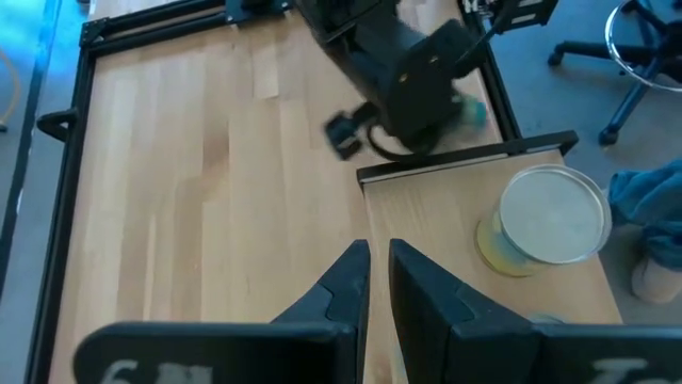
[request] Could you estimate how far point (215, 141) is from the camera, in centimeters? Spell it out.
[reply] fifty-nine centimetres
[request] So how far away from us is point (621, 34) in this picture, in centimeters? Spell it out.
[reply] one hundred thirty-seven centimetres
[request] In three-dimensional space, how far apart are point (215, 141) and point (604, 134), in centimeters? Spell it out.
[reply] one hundred thirty-seven centimetres
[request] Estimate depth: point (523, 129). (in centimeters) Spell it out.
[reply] one hundred thirty-seven centimetres
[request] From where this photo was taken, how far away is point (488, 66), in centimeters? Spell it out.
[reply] fifty-six centimetres
